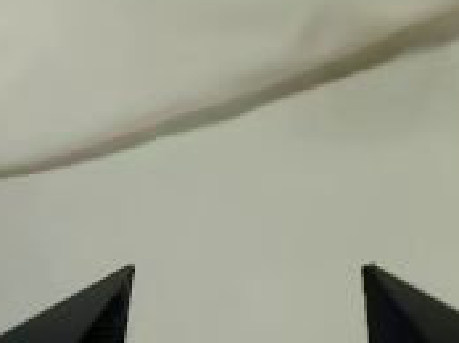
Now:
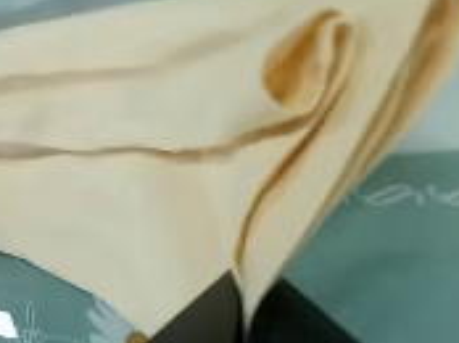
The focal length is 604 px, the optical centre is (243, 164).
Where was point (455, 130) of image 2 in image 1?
out of view
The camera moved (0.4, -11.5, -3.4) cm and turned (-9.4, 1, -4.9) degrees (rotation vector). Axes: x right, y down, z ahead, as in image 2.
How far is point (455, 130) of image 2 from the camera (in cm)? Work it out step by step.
Match in image 1: out of view, so can't triangulate
Depth ≈ 22.9 cm
